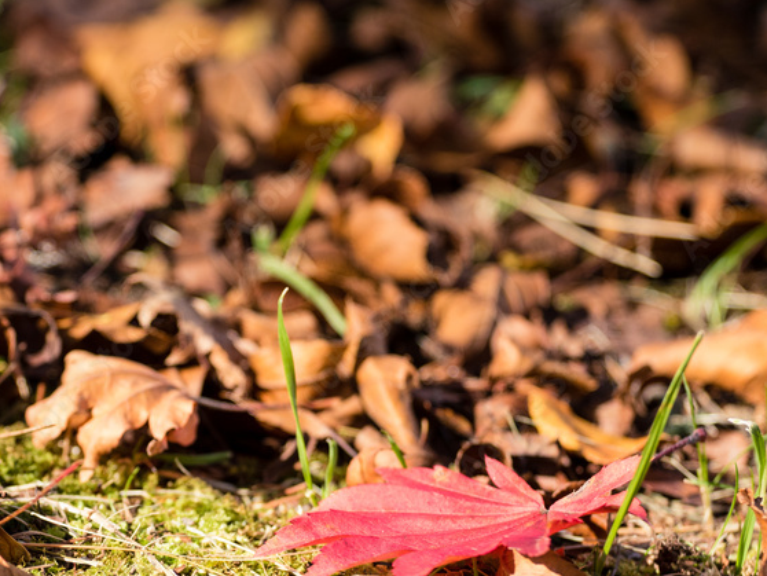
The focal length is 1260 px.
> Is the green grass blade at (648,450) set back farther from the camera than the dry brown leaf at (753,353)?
No
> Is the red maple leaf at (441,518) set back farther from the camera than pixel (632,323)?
No
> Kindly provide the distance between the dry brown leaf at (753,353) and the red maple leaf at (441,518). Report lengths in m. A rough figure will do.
That's roughly 0.10 m.
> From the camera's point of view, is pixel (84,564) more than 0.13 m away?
Yes
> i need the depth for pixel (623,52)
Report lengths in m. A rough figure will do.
Approximately 0.37 m.
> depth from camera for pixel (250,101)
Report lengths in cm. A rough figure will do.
Roughly 34 cm.
